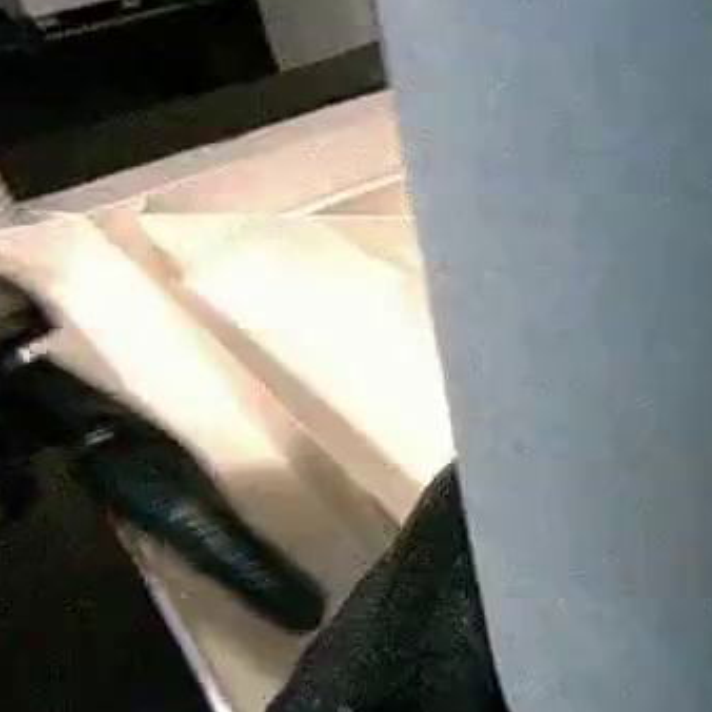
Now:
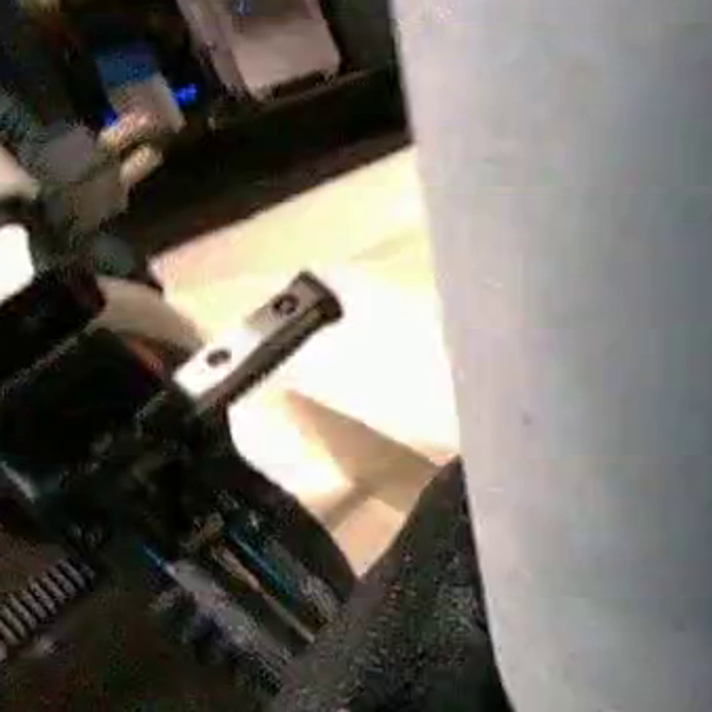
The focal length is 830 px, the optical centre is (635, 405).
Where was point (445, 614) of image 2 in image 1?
on the gripper
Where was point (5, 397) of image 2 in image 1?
out of view
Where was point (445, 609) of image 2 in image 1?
on the gripper
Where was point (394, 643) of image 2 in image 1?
on the gripper
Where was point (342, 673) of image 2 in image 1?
on the gripper
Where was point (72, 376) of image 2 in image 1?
out of view
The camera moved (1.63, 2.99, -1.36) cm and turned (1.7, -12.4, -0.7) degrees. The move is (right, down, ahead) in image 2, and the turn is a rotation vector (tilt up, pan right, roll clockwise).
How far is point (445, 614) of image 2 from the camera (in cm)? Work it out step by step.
Match in image 1: it moves with the camera, so can't triangulate
Depth by eye ≈ 7.9 cm
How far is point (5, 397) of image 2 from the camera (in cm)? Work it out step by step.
Match in image 1: out of view, so can't triangulate
Depth by eye ≈ 22.0 cm
